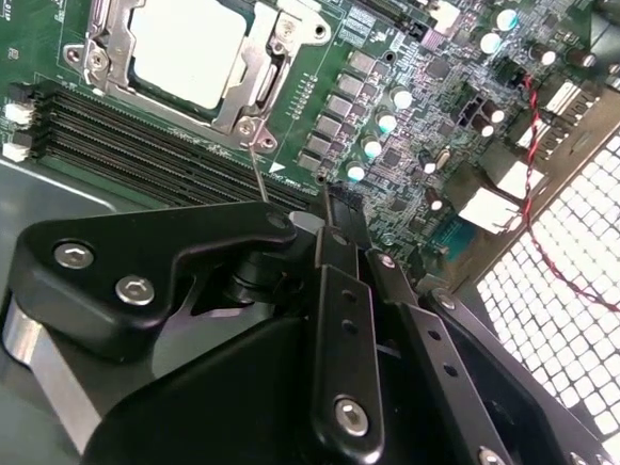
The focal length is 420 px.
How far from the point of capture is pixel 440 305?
0.118m

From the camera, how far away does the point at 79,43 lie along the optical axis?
0.182 metres

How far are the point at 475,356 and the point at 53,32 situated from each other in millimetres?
207

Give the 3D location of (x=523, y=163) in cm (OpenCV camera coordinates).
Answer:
(9.2, -3.0, 18.1)

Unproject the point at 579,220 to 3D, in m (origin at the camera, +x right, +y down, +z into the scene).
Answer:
(0.104, -0.005, 0.162)

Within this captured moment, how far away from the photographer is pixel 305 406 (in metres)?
0.066

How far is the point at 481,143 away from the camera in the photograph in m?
0.204

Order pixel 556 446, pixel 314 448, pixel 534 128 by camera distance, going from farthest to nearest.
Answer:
pixel 534 128
pixel 556 446
pixel 314 448

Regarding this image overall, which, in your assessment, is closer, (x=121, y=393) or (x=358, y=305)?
(x=121, y=393)

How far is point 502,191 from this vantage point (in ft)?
0.620

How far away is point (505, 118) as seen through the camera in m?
0.194

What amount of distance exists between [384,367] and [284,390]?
27 mm

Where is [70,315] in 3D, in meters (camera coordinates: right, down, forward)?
(-0.039, 0.013, 0.068)

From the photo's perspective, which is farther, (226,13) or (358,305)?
(226,13)

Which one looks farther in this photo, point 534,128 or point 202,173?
point 202,173

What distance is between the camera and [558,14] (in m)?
0.172

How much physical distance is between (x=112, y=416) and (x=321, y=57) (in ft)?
0.541

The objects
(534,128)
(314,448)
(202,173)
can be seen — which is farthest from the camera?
(202,173)

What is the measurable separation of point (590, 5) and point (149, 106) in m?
0.192

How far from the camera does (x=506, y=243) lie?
0.196m

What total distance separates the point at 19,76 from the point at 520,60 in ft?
0.736

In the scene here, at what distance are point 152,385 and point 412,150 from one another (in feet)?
0.564

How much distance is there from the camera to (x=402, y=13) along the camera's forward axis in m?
0.170
